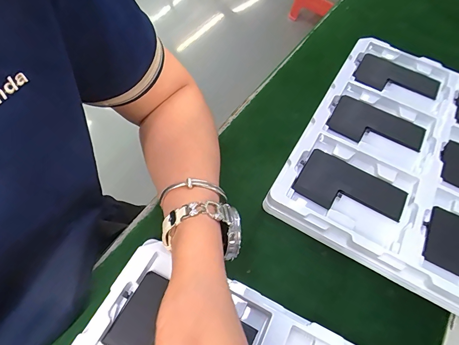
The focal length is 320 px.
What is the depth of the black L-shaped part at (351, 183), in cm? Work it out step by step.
Edge pixels: (301, 169), (400, 217)
Physical span ≈ 11.4 cm
Span in the image = √((400 - 301)² + (217 - 169)²) = 110 px
Depth = focal length × physical span / span in the image = 320 × 11.4 / 110 = 33.2 cm
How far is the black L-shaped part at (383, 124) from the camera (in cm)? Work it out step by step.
Edge pixels: (333, 110), (420, 148)
Physical span ≈ 11.3 cm
Span in the image = √((420 - 333)² + (148 - 110)²) = 95 px
Depth = focal length × physical span / span in the image = 320 × 11.3 / 95 = 38.1 cm
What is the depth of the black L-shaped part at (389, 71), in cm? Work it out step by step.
Edge pixels: (358, 65), (436, 96)
Physical span ≈ 11.2 cm
Span in the image = √((436 - 358)² + (96 - 65)²) = 84 px
Depth = focal length × physical span / span in the image = 320 × 11.2 / 84 = 42.7 cm
